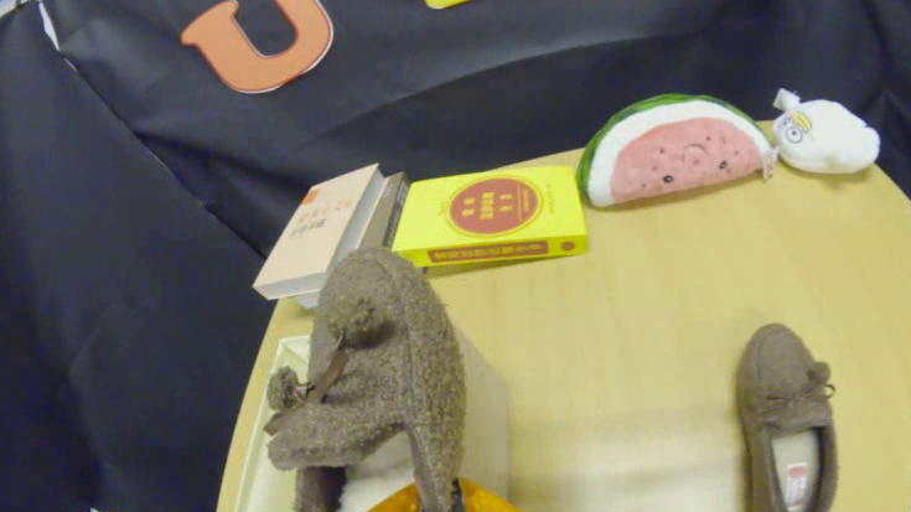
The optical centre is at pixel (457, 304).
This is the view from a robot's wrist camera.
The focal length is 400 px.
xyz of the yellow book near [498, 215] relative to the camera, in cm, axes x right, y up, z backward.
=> 5.6, 14.2, -54.2
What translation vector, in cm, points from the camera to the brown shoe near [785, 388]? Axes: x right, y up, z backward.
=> 27.1, -8.0, -24.0
